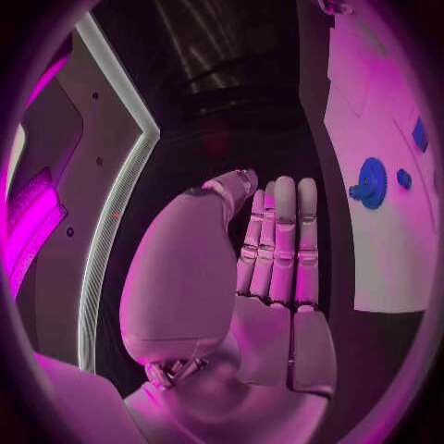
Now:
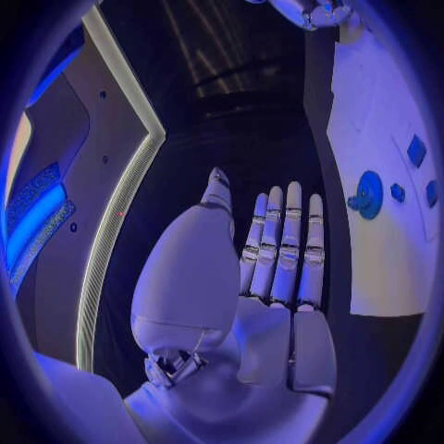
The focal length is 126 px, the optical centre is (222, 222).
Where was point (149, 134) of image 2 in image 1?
[143, 133]
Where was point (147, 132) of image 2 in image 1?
[141, 131]
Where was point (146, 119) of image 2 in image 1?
[140, 119]
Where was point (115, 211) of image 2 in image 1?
[111, 213]
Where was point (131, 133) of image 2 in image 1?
[125, 133]
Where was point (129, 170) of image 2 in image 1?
[124, 171]
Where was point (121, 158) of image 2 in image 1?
[116, 159]
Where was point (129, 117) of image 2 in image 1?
[122, 118]
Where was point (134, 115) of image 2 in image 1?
[128, 114]
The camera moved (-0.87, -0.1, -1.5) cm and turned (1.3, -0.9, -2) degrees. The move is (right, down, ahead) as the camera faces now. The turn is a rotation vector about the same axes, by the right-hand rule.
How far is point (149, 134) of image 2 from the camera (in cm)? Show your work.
Same point in image 1: (143, 133)
Lens distortion: too large to triangulate
Estimated depth ≈ 133.3 cm
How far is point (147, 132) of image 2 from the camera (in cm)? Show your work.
Same point in image 1: (141, 131)
Lens distortion: too large to triangulate
Estimated depth ≈ 131.7 cm
